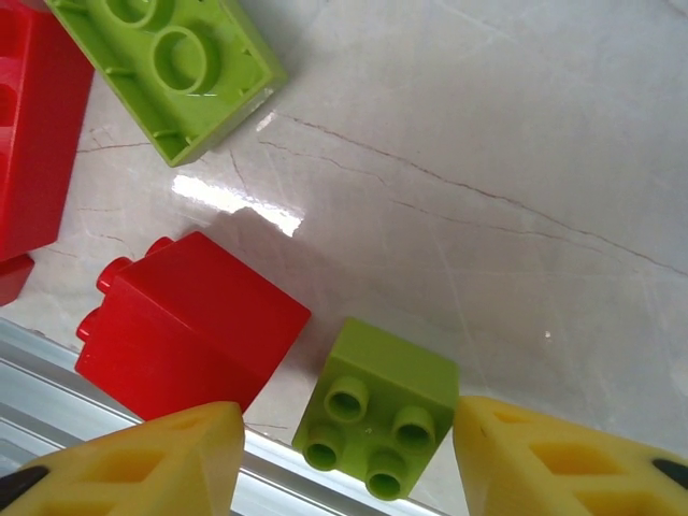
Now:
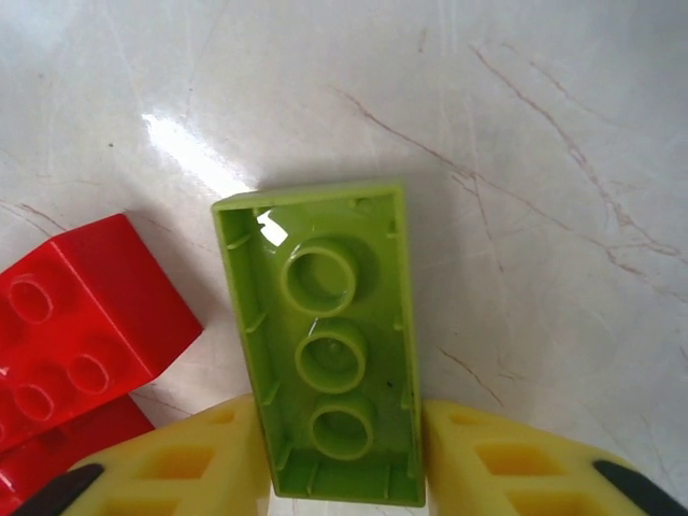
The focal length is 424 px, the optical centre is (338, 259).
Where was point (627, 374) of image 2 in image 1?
out of view
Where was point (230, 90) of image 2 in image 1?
out of view
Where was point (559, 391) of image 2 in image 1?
out of view
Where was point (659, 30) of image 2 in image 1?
out of view
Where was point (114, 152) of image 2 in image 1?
out of view
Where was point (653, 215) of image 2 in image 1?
out of view
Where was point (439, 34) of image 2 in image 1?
out of view
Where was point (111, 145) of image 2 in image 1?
out of view
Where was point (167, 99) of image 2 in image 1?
out of view
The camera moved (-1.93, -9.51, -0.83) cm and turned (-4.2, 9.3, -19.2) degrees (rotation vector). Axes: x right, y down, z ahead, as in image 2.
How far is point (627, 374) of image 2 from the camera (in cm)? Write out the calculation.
Same point in image 1: out of view, so can't triangulate
Estimated depth ≈ 8.1 cm
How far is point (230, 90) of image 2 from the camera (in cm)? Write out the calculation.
Same point in image 1: out of view, so can't triangulate
Estimated depth ≈ 7.7 cm
